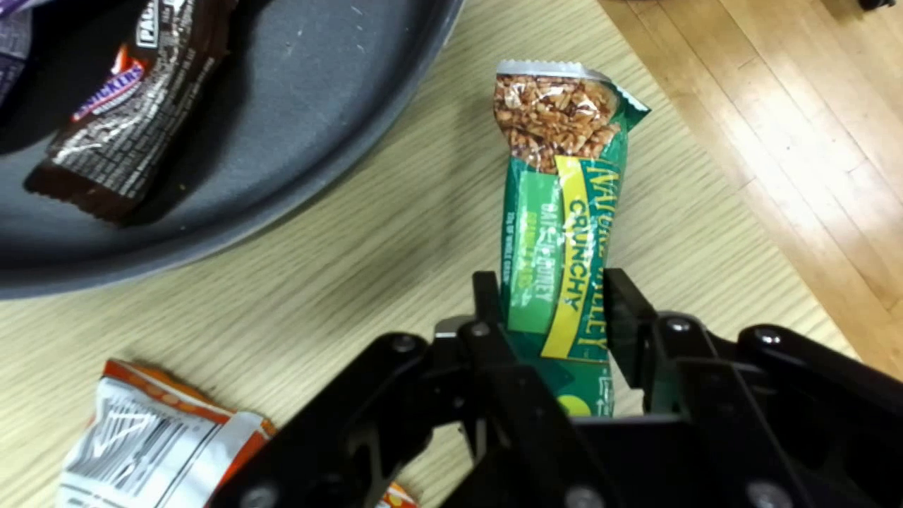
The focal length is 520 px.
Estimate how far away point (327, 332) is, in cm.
19.8
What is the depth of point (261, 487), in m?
0.081
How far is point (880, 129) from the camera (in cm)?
110.6
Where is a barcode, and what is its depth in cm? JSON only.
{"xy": [132, 436], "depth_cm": 15.9}
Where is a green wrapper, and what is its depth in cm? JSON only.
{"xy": [566, 115], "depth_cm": 16.3}
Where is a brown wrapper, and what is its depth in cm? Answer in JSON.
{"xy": [95, 173], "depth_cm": 17.3}
